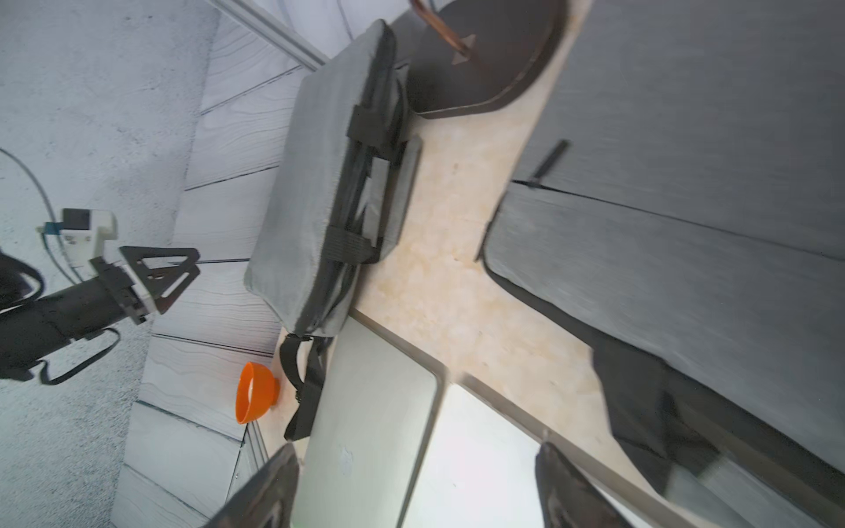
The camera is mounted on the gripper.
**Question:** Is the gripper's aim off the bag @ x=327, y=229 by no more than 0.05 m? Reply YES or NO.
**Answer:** NO

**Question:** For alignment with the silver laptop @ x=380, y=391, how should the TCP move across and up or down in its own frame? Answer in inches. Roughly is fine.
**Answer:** Go 2 in to the left and 7 in down.

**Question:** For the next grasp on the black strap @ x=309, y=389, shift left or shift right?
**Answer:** My answer: left.

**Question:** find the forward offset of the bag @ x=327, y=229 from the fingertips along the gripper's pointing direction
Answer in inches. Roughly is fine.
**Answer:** 10 in more.

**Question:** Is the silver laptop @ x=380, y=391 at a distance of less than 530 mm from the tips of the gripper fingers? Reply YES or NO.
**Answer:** YES

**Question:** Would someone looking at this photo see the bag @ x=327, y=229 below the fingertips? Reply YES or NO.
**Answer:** NO.

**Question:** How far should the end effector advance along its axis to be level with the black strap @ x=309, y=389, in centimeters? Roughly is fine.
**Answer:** 26 cm or so.

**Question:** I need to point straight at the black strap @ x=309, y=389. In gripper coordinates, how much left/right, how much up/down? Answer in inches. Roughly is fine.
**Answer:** The alignment correction needed for the black strap @ x=309, y=389 in gripper coordinates is 6 in to the left and 10 in down.

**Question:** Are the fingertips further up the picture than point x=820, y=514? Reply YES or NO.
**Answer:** YES.

